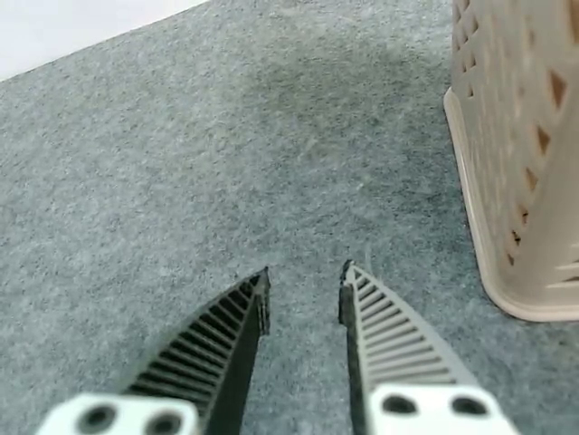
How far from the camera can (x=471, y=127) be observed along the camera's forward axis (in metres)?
0.19

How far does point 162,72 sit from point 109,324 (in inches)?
8.60

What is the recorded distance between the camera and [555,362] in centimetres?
15.3

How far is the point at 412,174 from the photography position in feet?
0.71

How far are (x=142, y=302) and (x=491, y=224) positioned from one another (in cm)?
17.8

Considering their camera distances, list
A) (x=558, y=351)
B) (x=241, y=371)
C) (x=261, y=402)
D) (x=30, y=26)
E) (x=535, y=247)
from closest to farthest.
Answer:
(x=241, y=371) < (x=535, y=247) < (x=558, y=351) < (x=261, y=402) < (x=30, y=26)

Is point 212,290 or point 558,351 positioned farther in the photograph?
point 212,290

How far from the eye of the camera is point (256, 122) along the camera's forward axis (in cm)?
27.6

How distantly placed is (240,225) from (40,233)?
150 mm

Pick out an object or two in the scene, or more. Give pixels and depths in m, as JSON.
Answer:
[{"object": "basket wall", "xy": [525, 154], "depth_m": 0.119}]

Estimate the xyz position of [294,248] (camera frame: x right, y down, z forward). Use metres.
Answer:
(0.003, 0.017, 0.213)

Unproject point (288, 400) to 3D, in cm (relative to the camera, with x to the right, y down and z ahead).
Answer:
(0.0, 7.7, 17.3)

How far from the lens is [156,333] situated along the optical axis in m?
0.21

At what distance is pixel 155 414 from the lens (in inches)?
2.91

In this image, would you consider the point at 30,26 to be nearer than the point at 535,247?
No

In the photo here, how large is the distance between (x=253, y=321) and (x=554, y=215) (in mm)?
89

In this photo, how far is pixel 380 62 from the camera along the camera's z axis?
0.27m

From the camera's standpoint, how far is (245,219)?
23.3 cm
